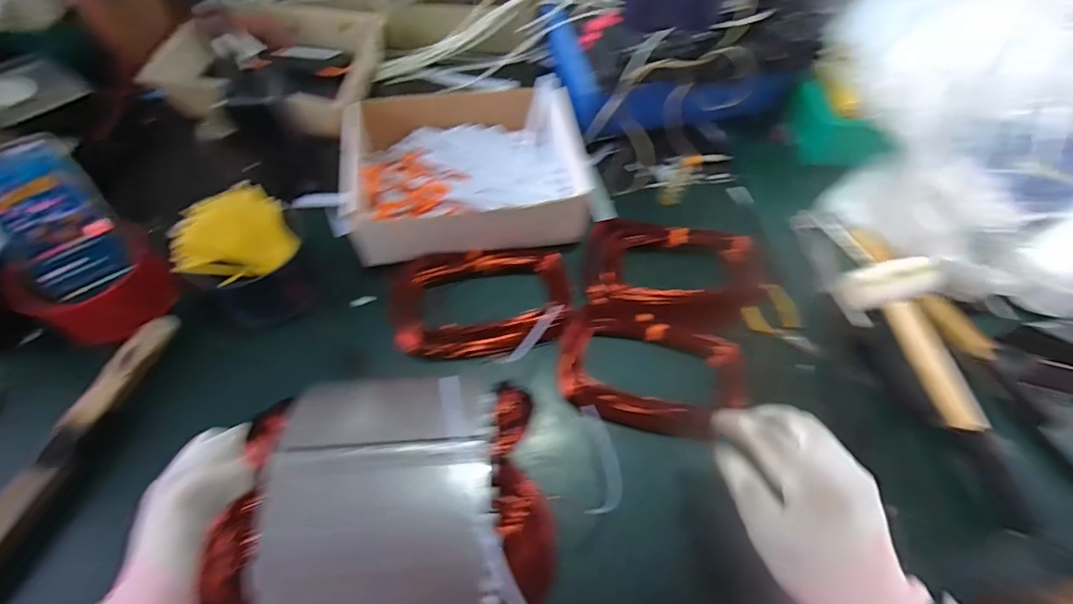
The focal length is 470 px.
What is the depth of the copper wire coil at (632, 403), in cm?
47.1
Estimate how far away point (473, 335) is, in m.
0.476
